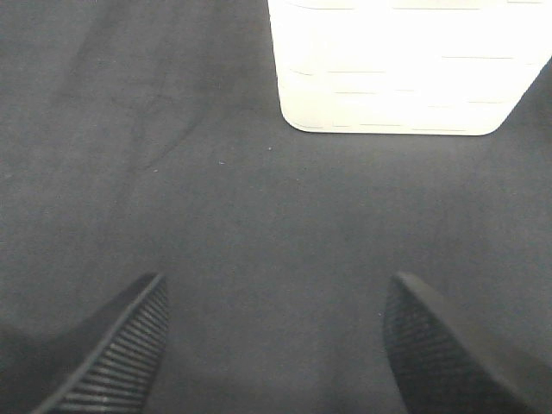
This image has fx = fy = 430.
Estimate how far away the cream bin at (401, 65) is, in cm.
33.8
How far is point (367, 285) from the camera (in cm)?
33.9
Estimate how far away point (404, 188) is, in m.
0.39
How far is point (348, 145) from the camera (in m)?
0.42
